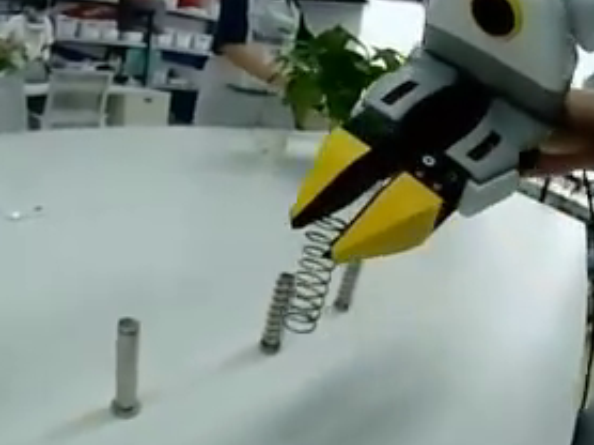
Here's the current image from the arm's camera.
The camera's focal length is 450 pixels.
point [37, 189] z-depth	55.5 cm
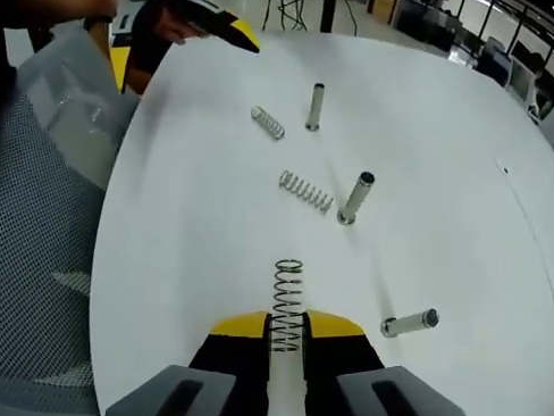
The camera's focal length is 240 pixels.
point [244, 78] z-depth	33.2 cm
